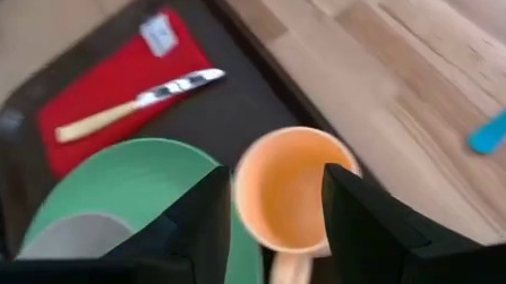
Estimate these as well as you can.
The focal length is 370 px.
Does aligning the hand with the blue handle involve moving right?
Yes
Is the serrated knife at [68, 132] beyond where the jaws end up after a 0.2m advance along their pointing direction?
Yes
Sideways adjustment for the serrated knife?
The horizontal offset in the image from the tool tip to the serrated knife is 0.221m to the left.
Distance from the jaw tips to the blue handle along the approach axis?
Moving straight along its axis, the tool tip reaches the level of the blue handle after 0.180m.
